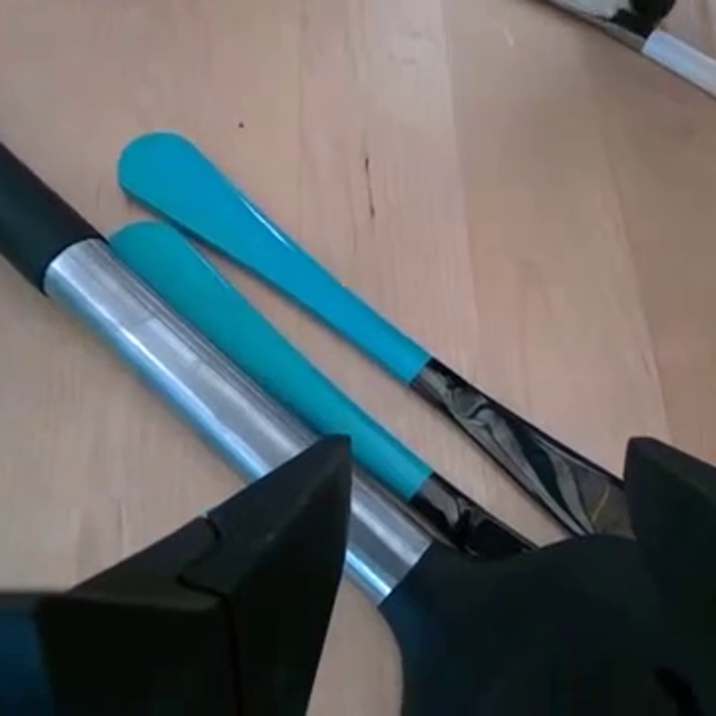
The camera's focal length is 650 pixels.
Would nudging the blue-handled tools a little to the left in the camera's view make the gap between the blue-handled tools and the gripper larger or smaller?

larger

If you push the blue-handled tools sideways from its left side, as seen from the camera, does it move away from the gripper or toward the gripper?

toward the gripper

